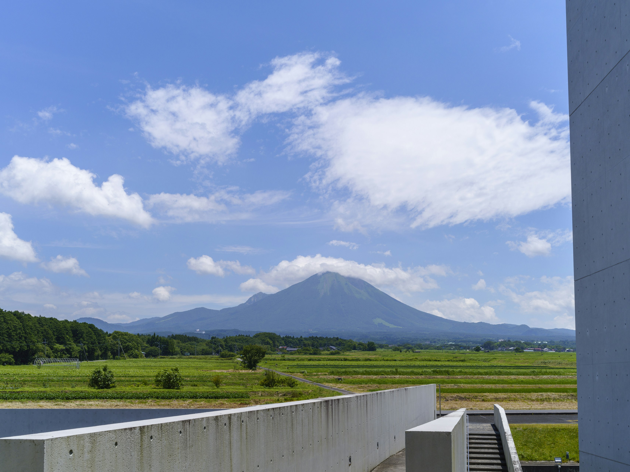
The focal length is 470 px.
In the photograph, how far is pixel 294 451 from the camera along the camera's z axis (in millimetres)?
7835

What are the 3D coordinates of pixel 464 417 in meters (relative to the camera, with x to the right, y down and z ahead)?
(4.24, 5.17, 13.57)

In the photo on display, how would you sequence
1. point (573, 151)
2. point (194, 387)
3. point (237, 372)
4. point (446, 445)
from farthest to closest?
point (237, 372), point (194, 387), point (573, 151), point (446, 445)

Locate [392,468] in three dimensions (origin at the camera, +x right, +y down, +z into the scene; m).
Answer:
(2.11, 6.34, 12.94)

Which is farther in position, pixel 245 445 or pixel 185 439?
pixel 245 445

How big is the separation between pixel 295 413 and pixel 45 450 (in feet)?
16.1

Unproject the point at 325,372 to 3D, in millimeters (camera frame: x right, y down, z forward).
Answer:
(1708, 21765, 75565)

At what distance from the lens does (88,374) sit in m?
63.9

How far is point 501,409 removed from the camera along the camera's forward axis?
19.9 meters

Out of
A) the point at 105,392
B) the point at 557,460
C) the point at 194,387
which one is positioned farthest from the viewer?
the point at 194,387

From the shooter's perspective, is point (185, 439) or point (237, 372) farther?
point (237, 372)

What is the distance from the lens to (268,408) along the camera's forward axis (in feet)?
23.4

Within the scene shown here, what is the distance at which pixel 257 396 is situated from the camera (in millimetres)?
43328

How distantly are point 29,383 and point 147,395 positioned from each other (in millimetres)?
20594

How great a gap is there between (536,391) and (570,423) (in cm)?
2080

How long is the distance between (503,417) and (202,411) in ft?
48.0

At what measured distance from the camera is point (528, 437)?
97.5ft

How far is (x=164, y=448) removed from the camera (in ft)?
16.0

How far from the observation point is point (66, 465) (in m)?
3.73

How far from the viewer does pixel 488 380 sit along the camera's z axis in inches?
2512

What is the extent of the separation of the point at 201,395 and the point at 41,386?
68.8 ft

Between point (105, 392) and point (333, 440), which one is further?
point (105, 392)

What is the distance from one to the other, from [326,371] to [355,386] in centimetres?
1923
